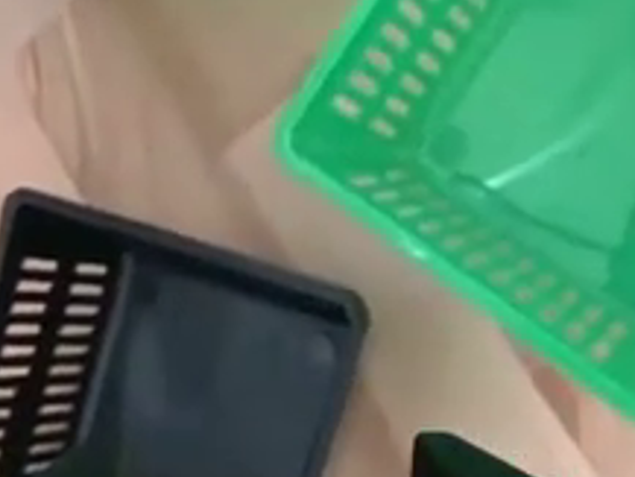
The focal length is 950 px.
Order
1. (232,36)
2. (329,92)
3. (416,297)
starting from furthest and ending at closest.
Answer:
(232,36) → (416,297) → (329,92)

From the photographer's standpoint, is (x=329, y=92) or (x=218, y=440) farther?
(x=218, y=440)

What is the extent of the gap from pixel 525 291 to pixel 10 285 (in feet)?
0.475

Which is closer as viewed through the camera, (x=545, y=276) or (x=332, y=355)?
(x=545, y=276)

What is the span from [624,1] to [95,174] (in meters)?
0.170

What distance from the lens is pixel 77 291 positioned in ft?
0.977

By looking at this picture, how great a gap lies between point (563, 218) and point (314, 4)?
9.9cm

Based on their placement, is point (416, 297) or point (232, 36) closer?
point (416, 297)

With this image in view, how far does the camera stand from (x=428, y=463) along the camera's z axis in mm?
105

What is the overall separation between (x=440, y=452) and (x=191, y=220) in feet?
0.713

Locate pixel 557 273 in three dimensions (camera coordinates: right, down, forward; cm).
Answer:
(6.4, 1.0, 26.9)

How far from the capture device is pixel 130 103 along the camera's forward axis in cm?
32.0

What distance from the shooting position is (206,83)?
12.22 inches

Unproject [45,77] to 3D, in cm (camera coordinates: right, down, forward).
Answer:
(-9.7, -5.7, 33.1)

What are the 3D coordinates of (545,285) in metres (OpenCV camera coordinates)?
(0.058, 0.013, 0.256)

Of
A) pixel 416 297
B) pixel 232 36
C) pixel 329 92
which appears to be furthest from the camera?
pixel 232 36

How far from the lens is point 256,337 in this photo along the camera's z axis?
29.9 centimetres

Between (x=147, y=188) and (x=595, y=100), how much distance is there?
14.0cm

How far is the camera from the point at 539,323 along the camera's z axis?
0.220 metres

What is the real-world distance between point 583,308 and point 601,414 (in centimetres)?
3.2

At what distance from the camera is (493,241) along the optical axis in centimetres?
26.4

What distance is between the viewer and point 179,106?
1.028 ft

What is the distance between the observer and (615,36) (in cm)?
27.1
